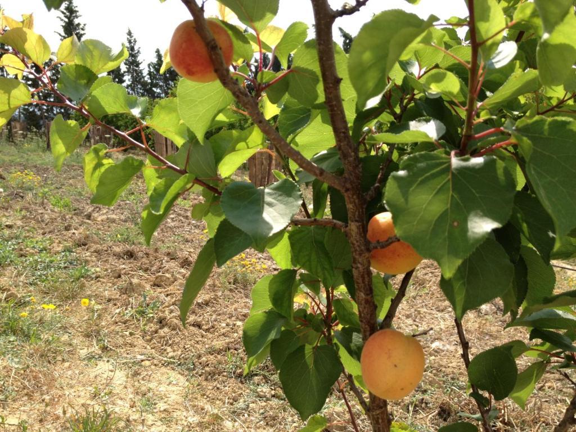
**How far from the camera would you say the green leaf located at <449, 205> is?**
Maybe 0.403 metres.

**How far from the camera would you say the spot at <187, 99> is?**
Maybe 0.487 metres.

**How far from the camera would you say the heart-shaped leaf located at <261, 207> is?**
Maybe 0.466 metres.

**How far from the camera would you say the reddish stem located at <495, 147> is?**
Maybe 0.436 metres.

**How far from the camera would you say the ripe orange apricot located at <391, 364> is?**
Maybe 0.525 metres.

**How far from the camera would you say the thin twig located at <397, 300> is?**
Maybe 0.573 metres.

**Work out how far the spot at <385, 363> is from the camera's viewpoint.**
The camera is 0.525 metres from the spot at <385, 363>.

